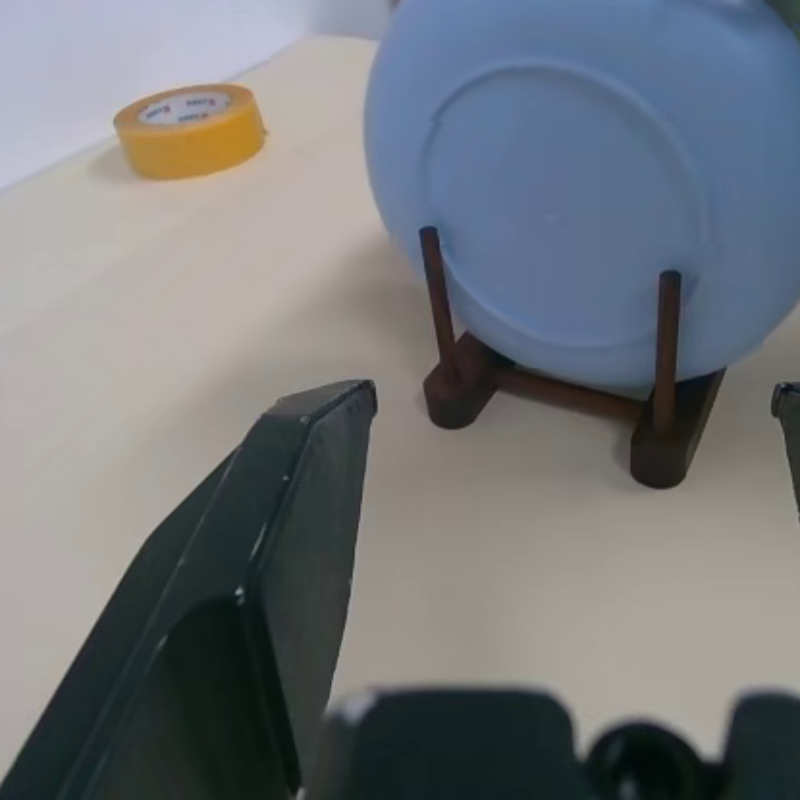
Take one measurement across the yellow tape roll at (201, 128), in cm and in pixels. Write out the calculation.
Physical size ≈ 9.9 cm
Opposite edges: (124, 148), (258, 114)
Apparent size = √((258 − 124)² + (148 − 114)²) = 138 px
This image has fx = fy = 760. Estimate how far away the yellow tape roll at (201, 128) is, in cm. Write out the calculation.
Distance from the camera = focal length × physical size ÷ apparent size = 760 × 9.9 ÷ 138 = 54.5 cm
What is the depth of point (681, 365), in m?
0.275
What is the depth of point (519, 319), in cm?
29.1
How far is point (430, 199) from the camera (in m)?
0.273
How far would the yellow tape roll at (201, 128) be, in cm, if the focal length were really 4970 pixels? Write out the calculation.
Distance from the camera = focal length × physical size ÷ apparent size = 4970 × 9.9 ÷ 138 = 356.5 cm
